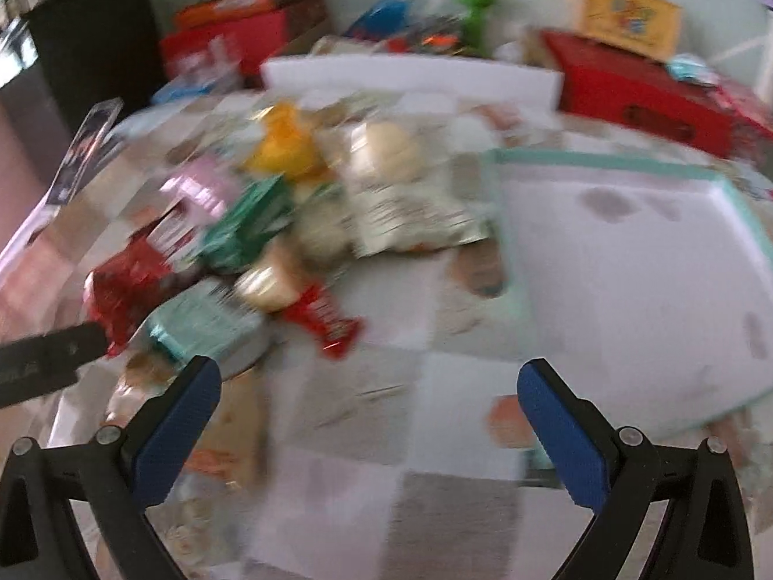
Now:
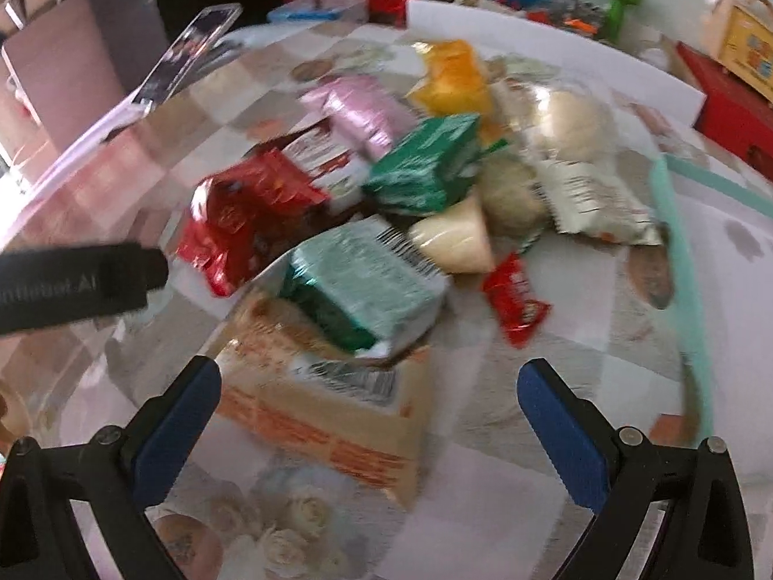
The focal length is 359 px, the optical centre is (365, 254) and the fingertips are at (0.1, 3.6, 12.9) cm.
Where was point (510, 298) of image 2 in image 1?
[315, 322]
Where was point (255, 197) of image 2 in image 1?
[121, 282]
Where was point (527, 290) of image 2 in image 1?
[329, 312]
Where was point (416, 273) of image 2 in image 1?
[234, 317]
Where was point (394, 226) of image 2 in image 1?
[223, 282]
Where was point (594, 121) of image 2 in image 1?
[409, 143]
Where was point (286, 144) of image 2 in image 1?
[153, 229]
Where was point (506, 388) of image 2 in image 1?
[328, 396]
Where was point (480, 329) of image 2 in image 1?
[304, 351]
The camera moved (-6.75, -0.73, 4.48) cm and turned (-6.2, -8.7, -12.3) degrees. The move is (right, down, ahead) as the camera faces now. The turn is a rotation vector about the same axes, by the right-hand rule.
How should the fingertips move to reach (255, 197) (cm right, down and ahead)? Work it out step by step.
Same point in image 1: (121, 282)
Lens distortion: too large to triangulate
Estimated depth ~ 15.9 cm
Right of the camera ~ -5.1 cm
Down from the camera ~ -2.6 cm
Offset = (right, down, depth) - fingertips = (-5.1, -2.6, 15.9) - (0.1, 3.6, 12.9) = (-5.2, -6.2, 3.0) cm
Between the fingers? no
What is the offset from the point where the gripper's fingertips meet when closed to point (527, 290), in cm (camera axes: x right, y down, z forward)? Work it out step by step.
Same point in image 1: (329, 312)
Lens distortion: too large to triangulate
Estimated depth ~ 15.1 cm
Right of the camera ~ 7.3 cm
Down from the camera ~ 1.6 cm
Offset = (right, down, depth) - fingertips = (7.3, 1.6, 15.1) - (0.1, 3.6, 12.9) = (7.2, -2.0, 2.2) cm
Between the fingers? no
